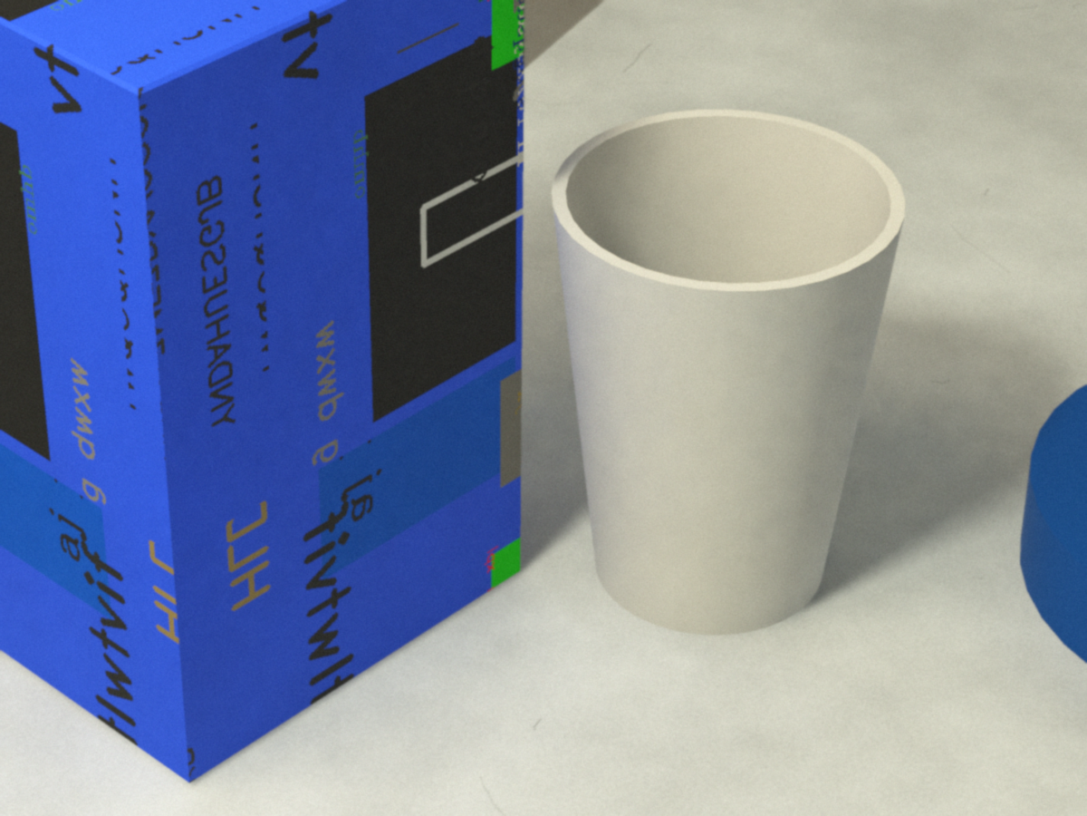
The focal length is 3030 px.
As far as I can tell, the cup near (716, 365) is 63 centimeters from the camera.
The estimated distance from the spot at pixel (626, 240) to the cup near (716, 365) is 6 centimeters.
Out of the spot at pixel (544, 195) and the spot at pixel (255, 263), closest to the camera is the spot at pixel (255, 263).
The depth of the spot at pixel (1037, 465) is 69 centimeters.
The scene depth at the spot at pixel (650, 613) is 68 centimeters.
The picture puts the spot at pixel (574, 295) at a depth of 64 centimeters.
The scene depth at the spot at pixel (106, 769) is 64 centimeters.
The spot at pixel (626, 240) is at a depth of 68 centimeters.
